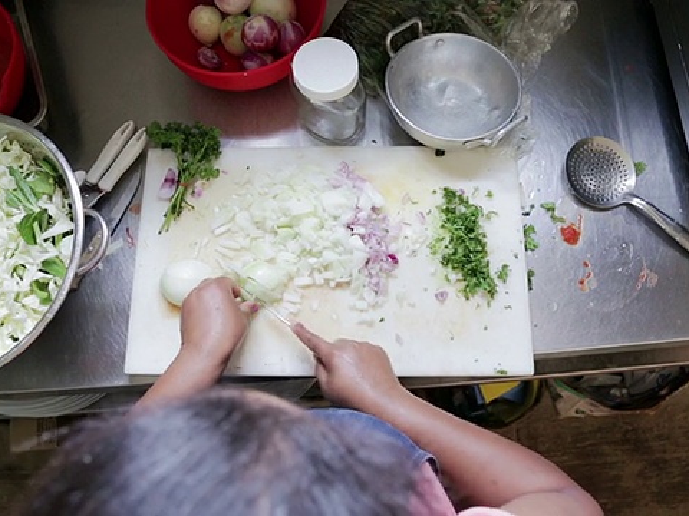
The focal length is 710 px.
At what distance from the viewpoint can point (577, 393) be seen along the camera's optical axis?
5.03 ft

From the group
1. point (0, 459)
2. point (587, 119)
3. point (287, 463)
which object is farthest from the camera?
point (0, 459)

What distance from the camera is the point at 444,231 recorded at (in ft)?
3.50

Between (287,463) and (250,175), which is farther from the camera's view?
(250,175)

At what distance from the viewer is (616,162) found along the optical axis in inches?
44.4

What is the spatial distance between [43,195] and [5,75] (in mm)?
195

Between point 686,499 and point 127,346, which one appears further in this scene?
point 686,499

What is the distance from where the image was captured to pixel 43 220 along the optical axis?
0.98 meters

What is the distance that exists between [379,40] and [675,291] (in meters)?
0.60

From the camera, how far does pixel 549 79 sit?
119cm

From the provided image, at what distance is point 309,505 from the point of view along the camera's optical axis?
542 millimetres

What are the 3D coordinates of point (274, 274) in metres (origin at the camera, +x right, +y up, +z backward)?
(-0.10, -0.02, -1.02)

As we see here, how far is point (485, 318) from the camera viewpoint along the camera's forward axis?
1.04 m

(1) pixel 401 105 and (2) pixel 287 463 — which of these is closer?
(2) pixel 287 463

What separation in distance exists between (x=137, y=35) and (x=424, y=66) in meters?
0.49

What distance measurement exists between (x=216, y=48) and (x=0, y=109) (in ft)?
1.10

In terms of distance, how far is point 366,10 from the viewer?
1124 mm

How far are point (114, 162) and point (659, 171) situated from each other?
0.86 m

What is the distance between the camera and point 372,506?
0.57m

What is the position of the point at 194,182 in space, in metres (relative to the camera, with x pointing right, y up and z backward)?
(-0.23, 0.11, -1.09)

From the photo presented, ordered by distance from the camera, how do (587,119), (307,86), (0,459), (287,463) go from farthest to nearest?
(0,459) > (587,119) > (307,86) > (287,463)

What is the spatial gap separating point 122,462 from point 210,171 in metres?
0.59

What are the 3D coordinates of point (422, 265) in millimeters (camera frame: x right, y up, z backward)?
(116, -12, -1056)
